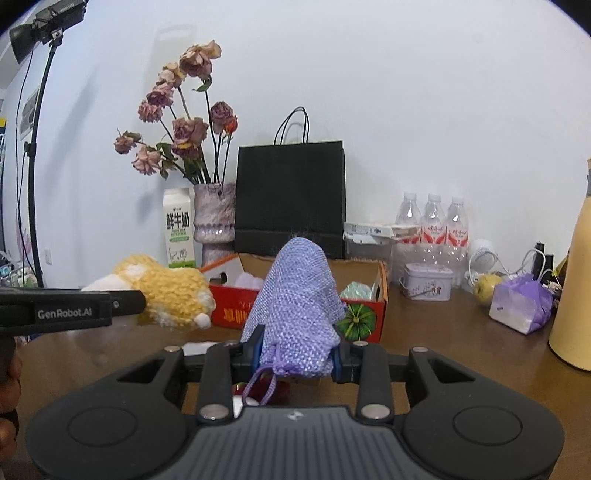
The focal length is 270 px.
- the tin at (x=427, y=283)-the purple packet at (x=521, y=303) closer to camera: purple packet
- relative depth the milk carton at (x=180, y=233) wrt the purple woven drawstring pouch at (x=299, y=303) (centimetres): 51.5
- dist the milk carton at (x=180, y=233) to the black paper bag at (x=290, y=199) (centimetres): 28.5
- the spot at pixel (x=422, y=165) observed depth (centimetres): 59.7
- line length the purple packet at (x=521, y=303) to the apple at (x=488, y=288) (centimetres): 9.7
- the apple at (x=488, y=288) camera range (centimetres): 45.3
